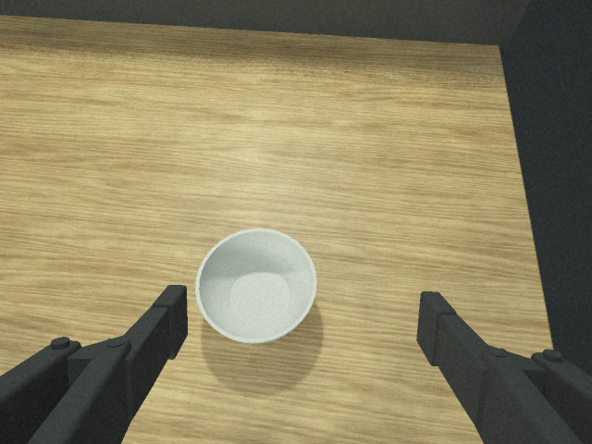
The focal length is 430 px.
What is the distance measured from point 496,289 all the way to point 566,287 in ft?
3.350

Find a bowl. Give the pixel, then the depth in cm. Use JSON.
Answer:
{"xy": [255, 286], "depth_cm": 39.4}

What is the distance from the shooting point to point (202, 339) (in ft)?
1.230

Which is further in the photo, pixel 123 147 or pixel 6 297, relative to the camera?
pixel 123 147

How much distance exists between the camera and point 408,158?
469 mm

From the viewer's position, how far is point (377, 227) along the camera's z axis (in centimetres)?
42.8

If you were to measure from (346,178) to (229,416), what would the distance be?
255 millimetres

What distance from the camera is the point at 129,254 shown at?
1.366 ft

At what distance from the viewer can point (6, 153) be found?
0.481 metres

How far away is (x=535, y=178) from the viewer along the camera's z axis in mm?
1409

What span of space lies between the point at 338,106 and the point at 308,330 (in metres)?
0.269

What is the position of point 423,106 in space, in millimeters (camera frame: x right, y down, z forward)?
(150, -136, 507)

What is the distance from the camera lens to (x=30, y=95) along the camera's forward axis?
0.525 meters

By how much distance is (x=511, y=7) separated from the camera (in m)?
0.513

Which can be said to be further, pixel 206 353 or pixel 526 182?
pixel 526 182

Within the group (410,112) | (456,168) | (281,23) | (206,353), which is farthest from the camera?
(281,23)

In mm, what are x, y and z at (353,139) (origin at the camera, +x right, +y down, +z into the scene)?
(65, -93, 484)

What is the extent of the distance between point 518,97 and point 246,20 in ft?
4.479
